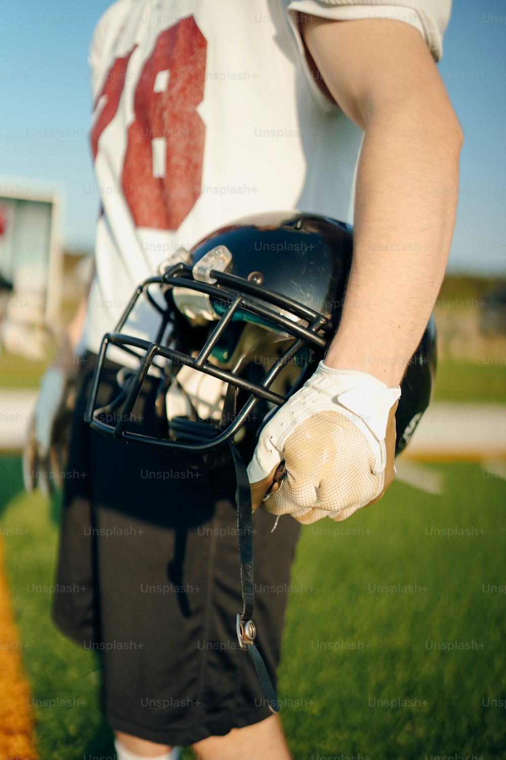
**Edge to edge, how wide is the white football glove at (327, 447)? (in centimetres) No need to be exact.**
About 10 centimetres across.

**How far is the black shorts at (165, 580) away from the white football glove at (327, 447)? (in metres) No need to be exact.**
Somewhere around 0.28 metres.

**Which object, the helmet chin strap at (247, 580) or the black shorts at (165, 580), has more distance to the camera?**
The black shorts is the more distant one.

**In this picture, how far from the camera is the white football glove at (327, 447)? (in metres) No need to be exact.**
Estimated at 0.64 metres.

